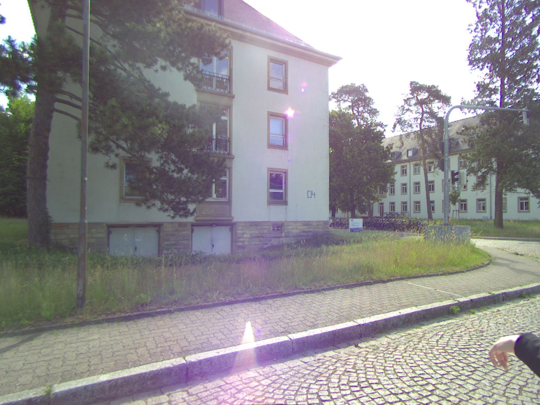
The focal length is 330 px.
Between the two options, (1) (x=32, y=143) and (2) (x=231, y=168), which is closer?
(1) (x=32, y=143)

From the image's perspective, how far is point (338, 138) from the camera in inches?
1470

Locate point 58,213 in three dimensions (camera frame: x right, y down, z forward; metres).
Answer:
(-9.75, 0.49, 15.61)

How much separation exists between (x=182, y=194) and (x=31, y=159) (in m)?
5.63

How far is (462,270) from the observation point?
8169mm

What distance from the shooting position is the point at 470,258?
32.0 ft

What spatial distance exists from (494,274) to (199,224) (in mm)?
14732

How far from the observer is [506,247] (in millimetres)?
14609

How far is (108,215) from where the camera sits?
16578 millimetres

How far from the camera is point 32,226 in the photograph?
12005 millimetres

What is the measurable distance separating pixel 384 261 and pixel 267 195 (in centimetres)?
1320

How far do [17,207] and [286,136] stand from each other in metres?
36.8

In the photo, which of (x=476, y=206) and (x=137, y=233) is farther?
(x=476, y=206)

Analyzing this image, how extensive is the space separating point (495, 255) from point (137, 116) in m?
12.8

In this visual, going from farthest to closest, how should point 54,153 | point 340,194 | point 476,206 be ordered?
point 476,206 > point 340,194 > point 54,153

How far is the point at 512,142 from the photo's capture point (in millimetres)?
25253

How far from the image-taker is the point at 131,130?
8.15 metres

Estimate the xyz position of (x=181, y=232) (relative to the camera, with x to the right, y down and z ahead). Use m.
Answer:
(-4.81, 1.56, 18.27)

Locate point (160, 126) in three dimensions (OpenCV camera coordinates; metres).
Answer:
(-2.60, -1.74, 7.98)

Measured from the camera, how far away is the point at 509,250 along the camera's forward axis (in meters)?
13.9

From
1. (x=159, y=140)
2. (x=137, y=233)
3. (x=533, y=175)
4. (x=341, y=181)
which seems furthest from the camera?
(x=341, y=181)

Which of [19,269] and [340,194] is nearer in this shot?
[19,269]

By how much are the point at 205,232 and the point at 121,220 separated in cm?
456
